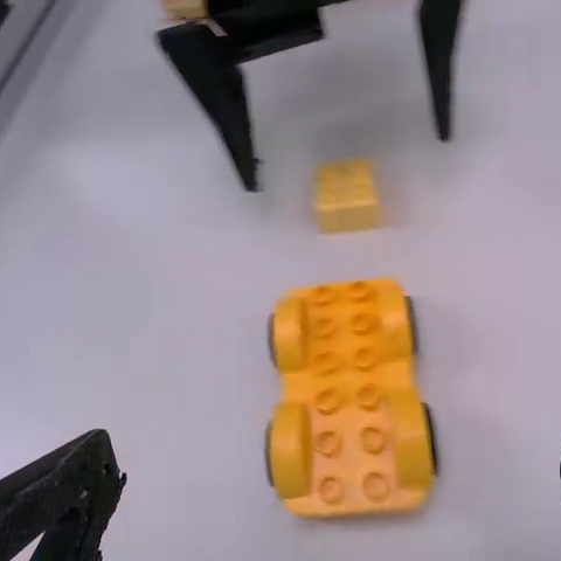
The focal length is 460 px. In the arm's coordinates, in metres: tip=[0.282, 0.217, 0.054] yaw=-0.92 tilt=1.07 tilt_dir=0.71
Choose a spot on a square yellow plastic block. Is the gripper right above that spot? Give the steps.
Square yellow plastic block: pixel (347, 203)
Spot straight below the gripper: (364, 512)
Gap right in the picture: about -0.004 m
Gap up in the picture: about 0.144 m
Picture right, in the arm's axes = (cos(yaw), sin(yaw)) = (cos(-0.92), sin(-0.92)) = (0.606, -0.796)
Picture up, in the arm's axes = (-sin(yaw), cos(yaw)) = (0.796, 0.606)
Move = gap right * picture right + gap up * picture up = -0.004 * (0.606, -0.796) + 0.144 * (0.796, 0.606) = (0.112, 0.090) m
Goal = tip + move = (0.282, 0.217) + (0.112, 0.090) = (0.394, 0.307) m
Length of the move = sqrt(0.112^2 + 0.090^2) = 0.144 m
Lined up (within 0.02 m)? 0.144 >= 0.02, so no
